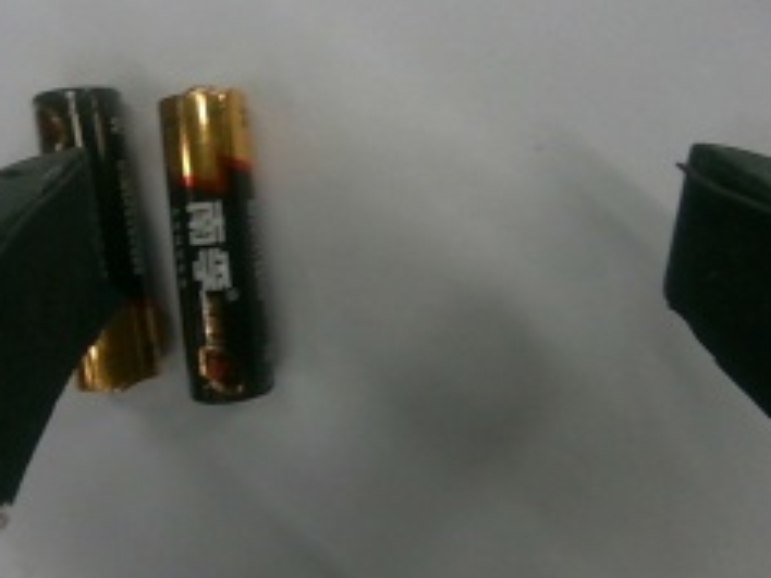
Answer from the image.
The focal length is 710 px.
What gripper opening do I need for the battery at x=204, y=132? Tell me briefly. 1.4cm wide.
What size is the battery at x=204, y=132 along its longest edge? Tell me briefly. It's 5.1cm long.
